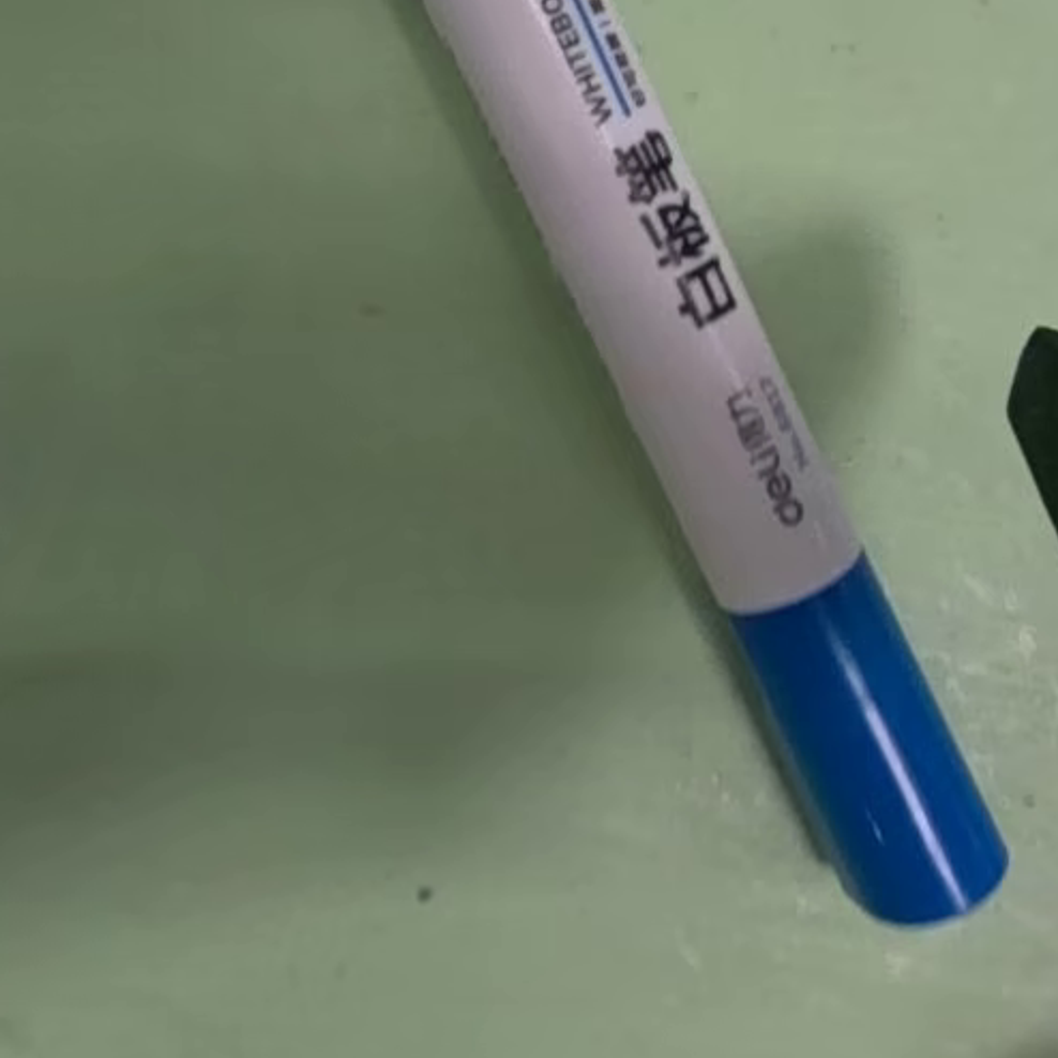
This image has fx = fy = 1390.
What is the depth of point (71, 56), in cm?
14.2
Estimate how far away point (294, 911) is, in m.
0.155
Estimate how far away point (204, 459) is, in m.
0.148
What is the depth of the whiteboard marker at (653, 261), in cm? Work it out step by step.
Real span ~ 1.5 cm
Opposite edges: (575, 299), (716, 232)
Span in the image = sqrt((716 - 575)**2 + (299 - 232)**2) = 156 px
Depth = focal length * real span / span in the image = 1390 * 1.5 / 156 = 13.4 cm
